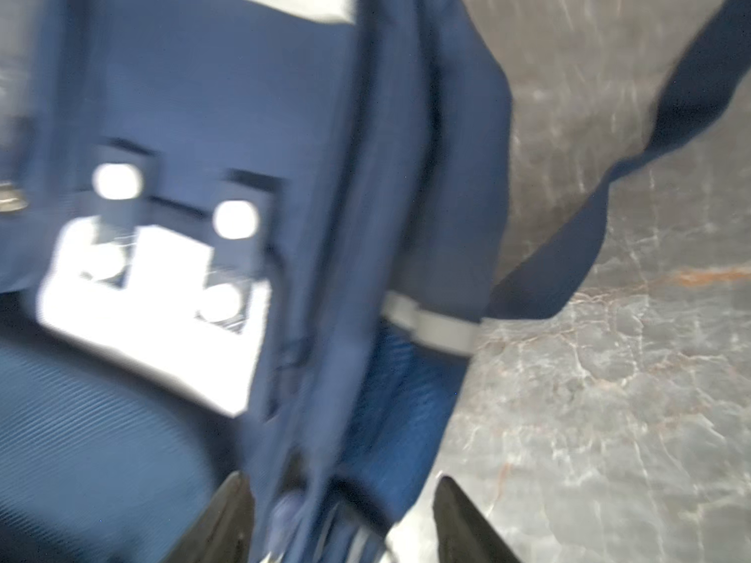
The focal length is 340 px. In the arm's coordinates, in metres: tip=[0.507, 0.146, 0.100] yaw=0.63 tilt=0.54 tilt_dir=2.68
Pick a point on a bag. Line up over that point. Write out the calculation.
Bag: pixel (197, 196)
Where the gripper would land: (384, 399)
Error right in the picture ≈ -0.068 m
Error up in the picture ≈ 0.089 m
Picture right, in the arm's axes = (cos(yaw), sin(yaw)) = (cos(0.63), sin(0.63)) = (0.808, 0.589)
Picture up, in the arm's axes = (-sin(yaw), cos(yaw)) = (-0.589, 0.808)
Move = error right × picture right + error up × picture up = -0.068 × (0.808, 0.589) + 0.089 × (-0.589, 0.808) = (-0.107, 0.032) m
New position = tip + move = (0.507, 0.146) + (-0.107, 0.032) = (0.400, 0.178) m
Length of the move = √((-0.107)² + 0.032²) = 0.112 m
Lined up to begin with (within 0.02 m)? 0.112 ≥ 0.02, so no
